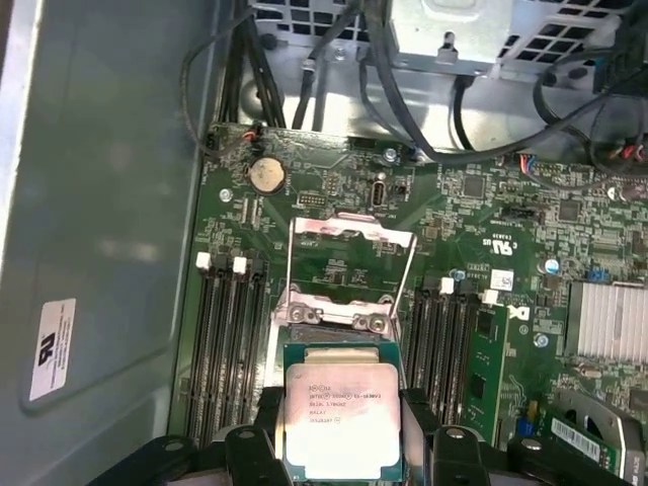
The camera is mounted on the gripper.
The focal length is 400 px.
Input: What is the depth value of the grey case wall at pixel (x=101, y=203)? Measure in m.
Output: 0.144 m
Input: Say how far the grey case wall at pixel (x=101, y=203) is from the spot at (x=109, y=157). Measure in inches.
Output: 0.7 in
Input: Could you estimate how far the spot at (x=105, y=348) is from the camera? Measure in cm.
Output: 16.1 cm
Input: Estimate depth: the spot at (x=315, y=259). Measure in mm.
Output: 238 mm
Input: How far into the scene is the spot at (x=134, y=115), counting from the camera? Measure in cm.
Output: 16.0 cm
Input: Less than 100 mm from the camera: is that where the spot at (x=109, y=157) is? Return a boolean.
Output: False
